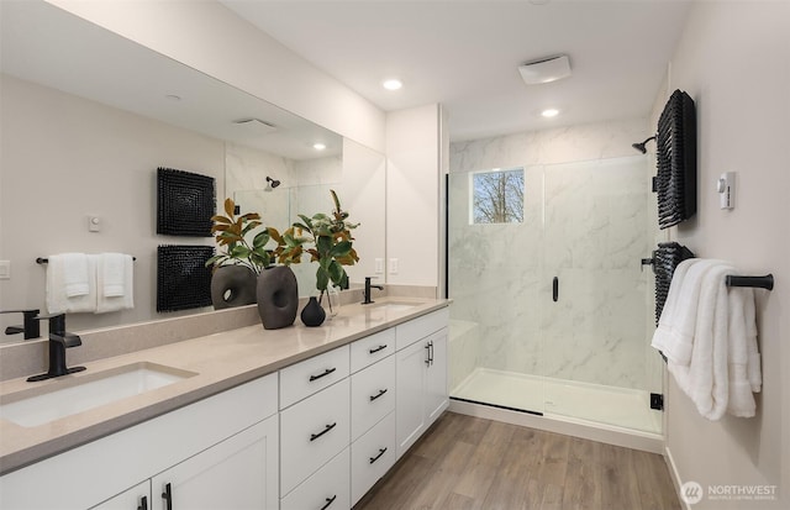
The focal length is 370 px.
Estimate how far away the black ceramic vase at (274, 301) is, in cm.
182.9
